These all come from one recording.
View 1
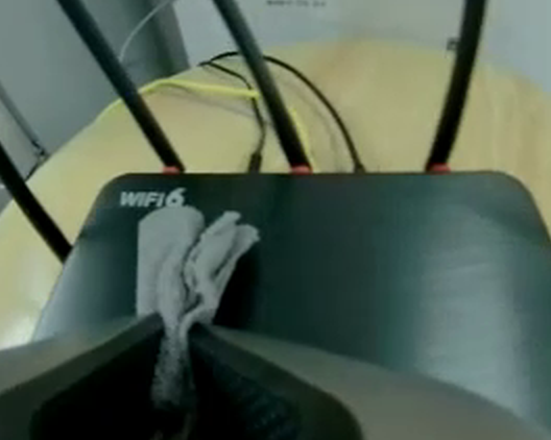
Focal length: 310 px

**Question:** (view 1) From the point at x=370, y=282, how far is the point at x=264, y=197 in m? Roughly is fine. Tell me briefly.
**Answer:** Roughly 0.07 meters in a straight line.

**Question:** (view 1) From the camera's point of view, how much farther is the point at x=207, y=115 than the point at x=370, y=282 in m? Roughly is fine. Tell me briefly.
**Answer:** 0.14 meters, approximately.

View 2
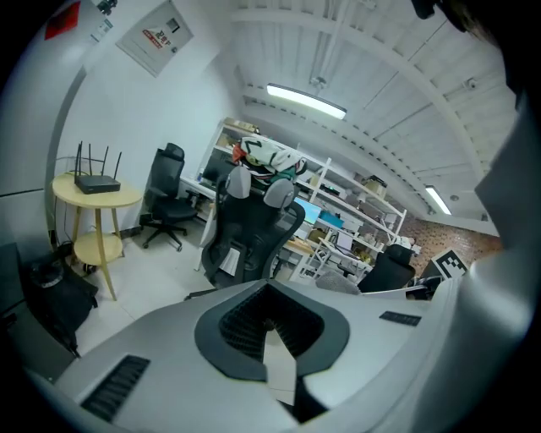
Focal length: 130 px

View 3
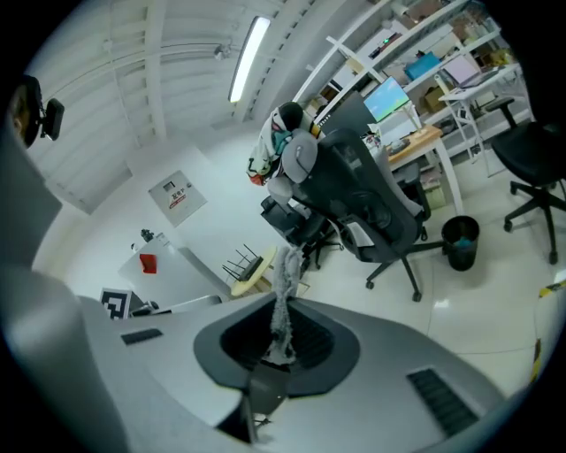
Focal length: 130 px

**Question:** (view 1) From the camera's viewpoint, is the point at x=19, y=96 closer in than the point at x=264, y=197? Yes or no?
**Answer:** no

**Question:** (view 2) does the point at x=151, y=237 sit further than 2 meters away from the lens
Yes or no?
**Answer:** no

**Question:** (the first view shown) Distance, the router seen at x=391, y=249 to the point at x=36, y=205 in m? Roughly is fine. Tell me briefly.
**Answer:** Somewhere around 0.18 meters.

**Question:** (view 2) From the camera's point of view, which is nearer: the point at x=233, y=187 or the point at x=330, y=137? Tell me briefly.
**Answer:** The point at x=233, y=187, I think.

